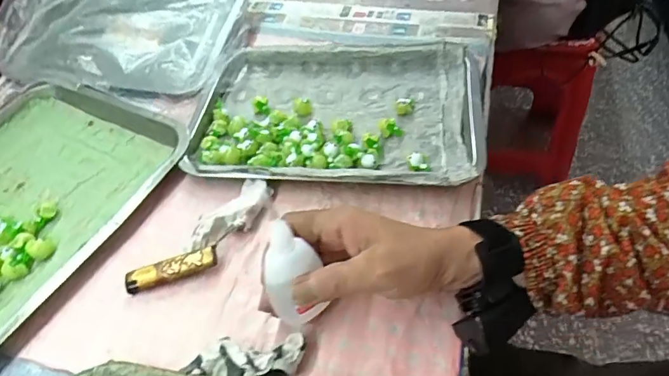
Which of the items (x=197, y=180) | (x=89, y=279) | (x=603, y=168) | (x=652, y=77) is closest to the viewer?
(x=89, y=279)

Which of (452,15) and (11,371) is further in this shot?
(452,15)

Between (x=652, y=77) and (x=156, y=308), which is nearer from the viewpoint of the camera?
(x=156, y=308)

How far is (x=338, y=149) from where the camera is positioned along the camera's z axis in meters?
0.459

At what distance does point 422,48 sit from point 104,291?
402mm

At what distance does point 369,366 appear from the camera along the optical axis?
344 millimetres

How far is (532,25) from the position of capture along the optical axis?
0.859m

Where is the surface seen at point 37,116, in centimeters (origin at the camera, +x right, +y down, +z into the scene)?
(-36.0, -8.6, 55.4)

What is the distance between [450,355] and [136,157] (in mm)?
382

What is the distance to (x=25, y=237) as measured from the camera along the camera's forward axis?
430 millimetres

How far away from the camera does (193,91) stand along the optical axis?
53.0cm

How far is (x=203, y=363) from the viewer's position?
0.340 m

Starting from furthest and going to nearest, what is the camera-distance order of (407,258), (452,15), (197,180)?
(452,15)
(197,180)
(407,258)

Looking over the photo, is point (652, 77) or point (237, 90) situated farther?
point (652, 77)

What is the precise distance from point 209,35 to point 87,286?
33.4 cm

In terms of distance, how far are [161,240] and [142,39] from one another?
29.2 cm

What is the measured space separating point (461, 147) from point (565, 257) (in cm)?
16.1

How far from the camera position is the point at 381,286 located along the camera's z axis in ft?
1.045

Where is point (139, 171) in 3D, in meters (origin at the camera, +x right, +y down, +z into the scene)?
(-0.209, -0.018, 0.491)

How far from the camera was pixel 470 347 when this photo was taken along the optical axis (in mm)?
347

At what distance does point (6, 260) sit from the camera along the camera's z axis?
41.2 centimetres

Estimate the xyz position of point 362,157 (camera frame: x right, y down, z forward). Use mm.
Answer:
(28, -29, 447)

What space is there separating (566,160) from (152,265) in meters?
1.168
